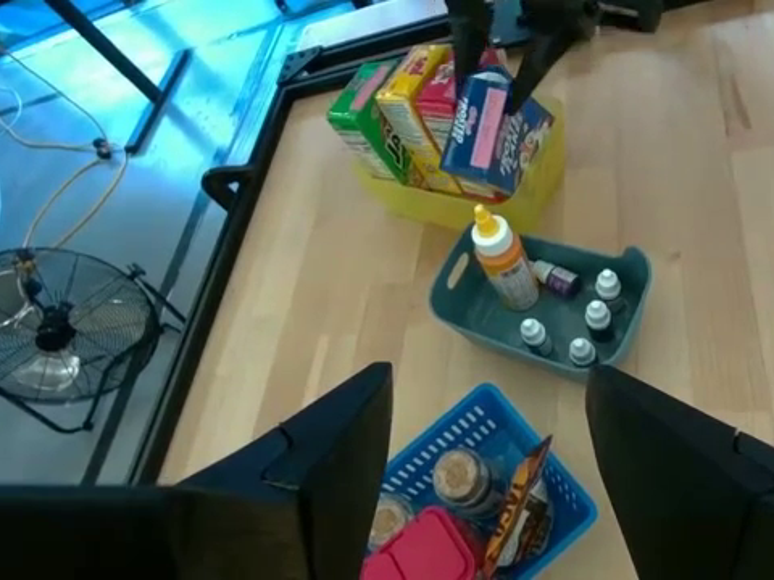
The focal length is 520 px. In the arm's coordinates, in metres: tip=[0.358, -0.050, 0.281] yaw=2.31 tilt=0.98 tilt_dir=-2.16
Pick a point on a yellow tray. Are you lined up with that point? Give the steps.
Yellow tray: pixel (423, 207)
Spot straight below the gripper: (605, 558)
Gap right in the image ~ -0.118 m
Gap up in the image ~ 0.312 m
Image right, in the arm's axes = (cos(yaw), sin(yaw)) = (cos(2.31), sin(2.31)) = (-0.674, 0.739)
Image up, in the arm's axes = (-sin(yaw), cos(yaw)) = (-0.739, -0.674)
Move = gap right * image right + gap up * image up = -0.118 * (-0.674, 0.739) + 0.312 * (-0.739, -0.674) = (-0.151, -0.297) m
New position = tip + move = (0.358, -0.050) + (-0.151, -0.297) = (0.207, -0.347) m
Distance to move = sqrt((-0.151)**2 + (-0.297)**2) = 0.333 m
Lined up (within 0.02 m)? 0.333 >= 0.02, so no
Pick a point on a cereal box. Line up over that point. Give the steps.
Cereal box: pixel (358, 121)
Spot straight below the gripper: (605, 558)
Gap right in the image ~ -0.144 m
Gap up in the image ~ 0.338 m
Image right, in the arm's axes = (cos(yaw), sin(yaw)) = (cos(2.31), sin(2.31)) = (-0.674, 0.739)
Image up, in the arm's axes = (-sin(yaw), cos(yaw)) = (-0.739, -0.674)
Move = gap right * image right + gap up * image up = -0.144 * (-0.674, 0.739) + 0.338 * (-0.739, -0.674) = (-0.153, -0.334) m
New position = tip + move = (0.358, -0.050) + (-0.153, -0.334) = (0.205, -0.384) m
Distance to move = sqrt((-0.153)**2 + (-0.334)**2) = 0.367 m
Lined up already (within 0.02 m)? 0.367 >= 0.02, so no
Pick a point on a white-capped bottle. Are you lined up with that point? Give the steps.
White-capped bottle: pixel (534, 331)
Spot straight below the gripper: (605, 558)
Gap right in the image ~ -0.024 m
Gap up in the image ~ 0.150 m
Image right, in the arm's axes = (cos(yaw), sin(yaw)) = (cos(2.31), sin(2.31)) = (-0.674, 0.739)
Image up, in the arm's axes = (-sin(yaw), cos(yaw)) = (-0.739, -0.674)
Move = gap right * image right + gap up * image up = -0.024 * (-0.674, 0.739) + 0.150 * (-0.739, -0.674) = (-0.095, -0.119) m
New position = tip + move = (0.358, -0.050) + (-0.095, -0.119) = (0.263, -0.169) m
Distance to move = sqrt((-0.095)**2 + (-0.119)**2) = 0.152 m
Lined up (within 0.02 m)? 0.152 >= 0.02, so no
